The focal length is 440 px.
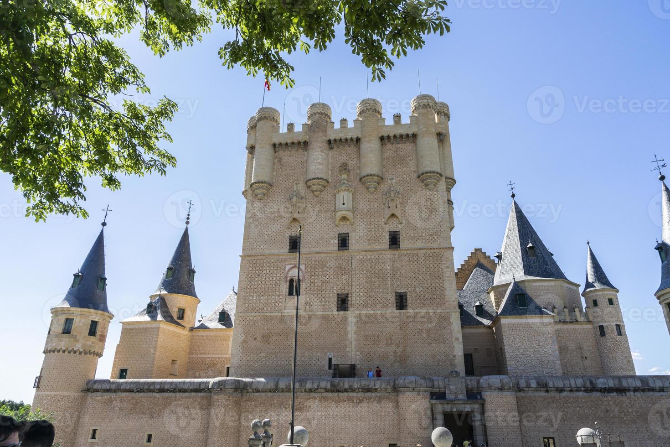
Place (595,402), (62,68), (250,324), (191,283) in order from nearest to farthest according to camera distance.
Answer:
1. (62,68)
2. (595,402)
3. (250,324)
4. (191,283)

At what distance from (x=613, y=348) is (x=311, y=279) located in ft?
59.8

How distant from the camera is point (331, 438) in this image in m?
19.8

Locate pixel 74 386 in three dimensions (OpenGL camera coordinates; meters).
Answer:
(-13.53, -8.44, -23.03)

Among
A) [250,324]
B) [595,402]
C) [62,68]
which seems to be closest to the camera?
[62,68]

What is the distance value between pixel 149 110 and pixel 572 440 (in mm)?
20364

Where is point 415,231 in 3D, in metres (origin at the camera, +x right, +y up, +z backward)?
(4.87, -0.48, -26.69)

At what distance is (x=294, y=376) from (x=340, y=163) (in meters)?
15.7

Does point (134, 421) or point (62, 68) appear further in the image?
point (134, 421)

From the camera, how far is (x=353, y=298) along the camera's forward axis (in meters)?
25.6

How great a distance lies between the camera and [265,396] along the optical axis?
2109 cm

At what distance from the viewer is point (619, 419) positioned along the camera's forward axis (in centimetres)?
1870

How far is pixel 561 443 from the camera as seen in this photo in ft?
61.2

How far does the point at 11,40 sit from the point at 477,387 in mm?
19763

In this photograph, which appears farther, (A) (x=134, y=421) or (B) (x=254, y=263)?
(B) (x=254, y=263)

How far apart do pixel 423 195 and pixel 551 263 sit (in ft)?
34.2

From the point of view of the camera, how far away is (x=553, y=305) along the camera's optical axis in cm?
2756

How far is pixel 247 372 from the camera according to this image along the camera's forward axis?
24766mm

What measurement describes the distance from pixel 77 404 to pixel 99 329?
415cm

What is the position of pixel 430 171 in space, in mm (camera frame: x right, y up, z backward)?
(5881, 3201, -27438)

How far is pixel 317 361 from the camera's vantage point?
24.5 meters

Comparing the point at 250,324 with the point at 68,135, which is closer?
the point at 68,135

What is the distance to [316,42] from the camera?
799cm
